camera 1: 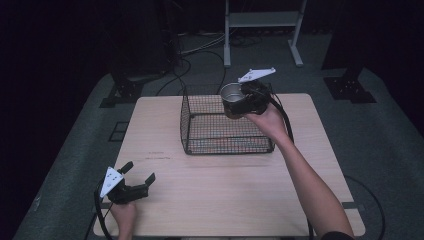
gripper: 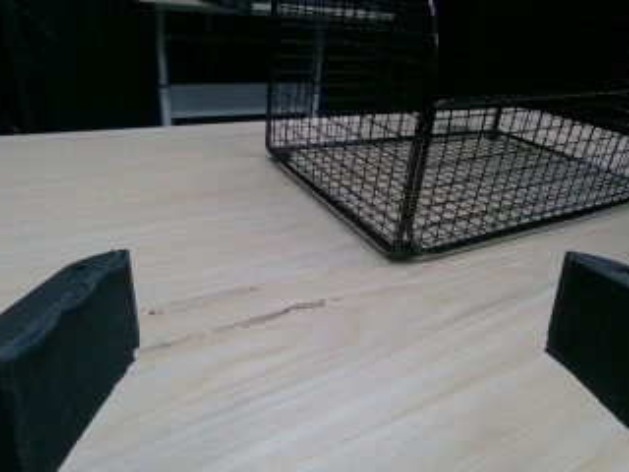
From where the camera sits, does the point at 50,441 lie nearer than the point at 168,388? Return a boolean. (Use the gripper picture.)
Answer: True
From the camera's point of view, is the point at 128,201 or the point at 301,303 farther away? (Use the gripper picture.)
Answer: The point at 128,201.
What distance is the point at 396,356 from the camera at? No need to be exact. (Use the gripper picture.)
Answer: 20 cm.
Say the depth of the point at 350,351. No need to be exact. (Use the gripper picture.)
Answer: 20 cm.
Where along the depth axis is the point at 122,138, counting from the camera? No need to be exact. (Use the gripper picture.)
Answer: 44 cm.
